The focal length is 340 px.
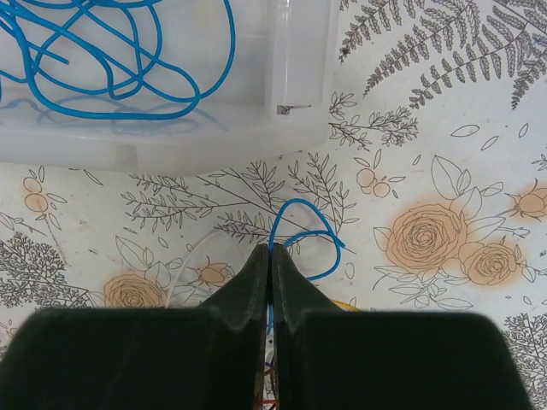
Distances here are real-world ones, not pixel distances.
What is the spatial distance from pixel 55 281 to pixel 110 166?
0.154 meters

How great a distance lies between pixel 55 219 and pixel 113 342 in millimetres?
186

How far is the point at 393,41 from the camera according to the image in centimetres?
14.2

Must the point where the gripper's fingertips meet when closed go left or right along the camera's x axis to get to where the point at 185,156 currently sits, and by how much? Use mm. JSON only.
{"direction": "left", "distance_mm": 22}

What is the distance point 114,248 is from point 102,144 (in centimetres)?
12.1

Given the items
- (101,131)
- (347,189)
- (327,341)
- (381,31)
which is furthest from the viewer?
(347,189)

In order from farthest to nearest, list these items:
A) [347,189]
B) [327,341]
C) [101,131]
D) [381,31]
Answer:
[347,189]
[381,31]
[101,131]
[327,341]

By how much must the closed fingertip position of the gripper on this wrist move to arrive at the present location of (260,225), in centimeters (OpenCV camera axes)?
(-0.6, -1.0, 3.0)

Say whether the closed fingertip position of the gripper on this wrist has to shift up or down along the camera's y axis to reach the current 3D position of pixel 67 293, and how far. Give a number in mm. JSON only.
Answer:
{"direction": "down", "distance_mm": 33}

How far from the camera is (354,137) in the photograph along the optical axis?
159 millimetres

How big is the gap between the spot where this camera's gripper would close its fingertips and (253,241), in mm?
35

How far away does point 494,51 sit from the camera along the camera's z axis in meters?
0.141

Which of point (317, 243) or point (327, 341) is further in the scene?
point (317, 243)

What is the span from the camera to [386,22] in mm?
139

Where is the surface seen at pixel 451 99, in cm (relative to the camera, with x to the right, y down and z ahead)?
(8.0, -4.9, 15.0)

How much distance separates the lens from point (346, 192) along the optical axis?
6.67 inches

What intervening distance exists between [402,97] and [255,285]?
0.362 feet

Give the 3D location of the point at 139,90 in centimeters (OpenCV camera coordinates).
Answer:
(-6.1, -5.4, 15.2)

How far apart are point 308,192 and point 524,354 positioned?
0.564ft

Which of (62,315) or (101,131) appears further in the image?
(101,131)

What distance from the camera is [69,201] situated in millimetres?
179

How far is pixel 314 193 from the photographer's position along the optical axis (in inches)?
6.71

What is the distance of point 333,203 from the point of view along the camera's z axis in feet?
0.564

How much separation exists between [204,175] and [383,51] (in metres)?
0.100

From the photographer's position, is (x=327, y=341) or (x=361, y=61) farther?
(x=361, y=61)

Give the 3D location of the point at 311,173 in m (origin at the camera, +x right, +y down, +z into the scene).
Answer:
(0.019, -0.017, 0.166)

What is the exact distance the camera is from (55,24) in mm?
141
